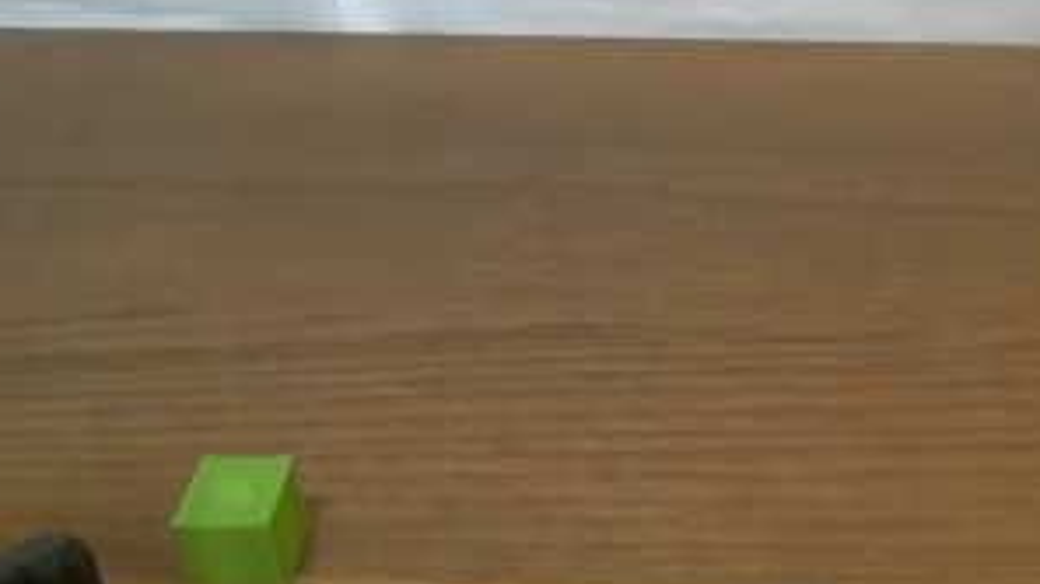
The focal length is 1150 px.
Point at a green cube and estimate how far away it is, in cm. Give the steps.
Pixel: (243, 519)
Edge pixels: (173, 521), (306, 528)
Apparent size = √((306 − 173)² + (528 − 521)²) = 133 px
Actual size ≈ 3.5 cm
Distance from the camera = focal length × actual size / apparent size = 1150 × 3.5 / 133 = 30.3 cm
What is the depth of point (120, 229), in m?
0.479
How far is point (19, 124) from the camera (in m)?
0.561
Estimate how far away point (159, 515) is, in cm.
34.2
